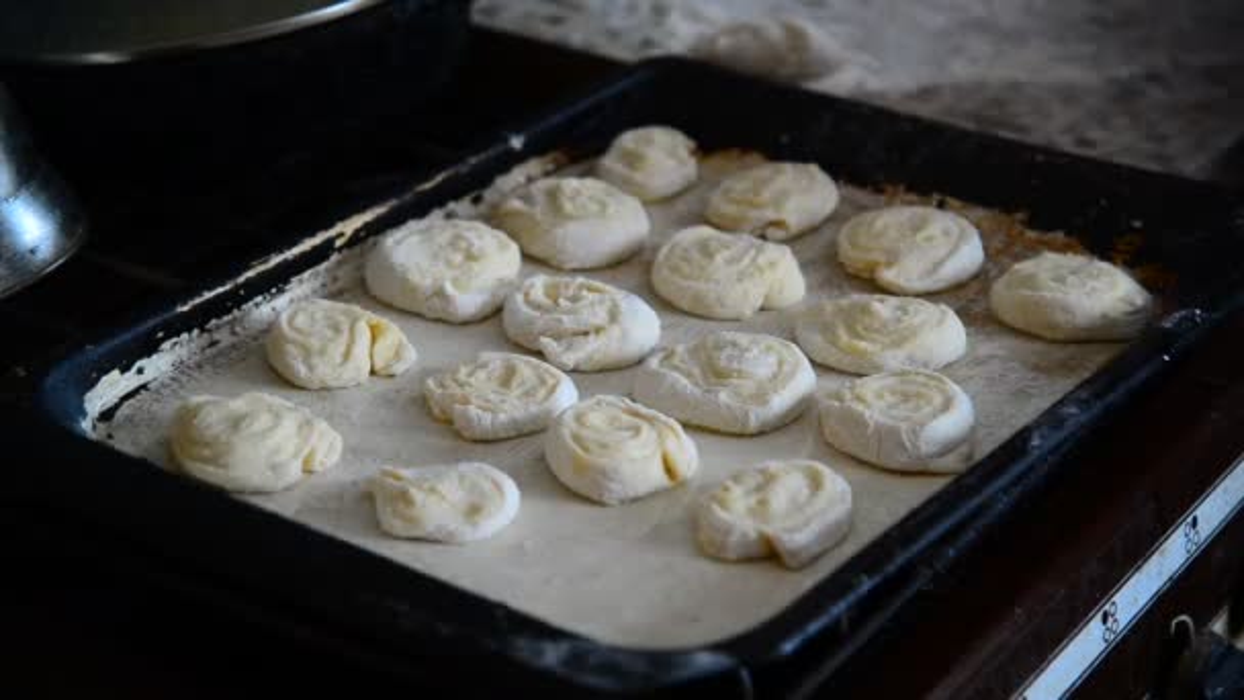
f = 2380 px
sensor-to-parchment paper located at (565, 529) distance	105.6 cm
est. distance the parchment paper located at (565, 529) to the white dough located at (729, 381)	12.8 cm
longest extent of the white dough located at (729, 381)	8.6 cm
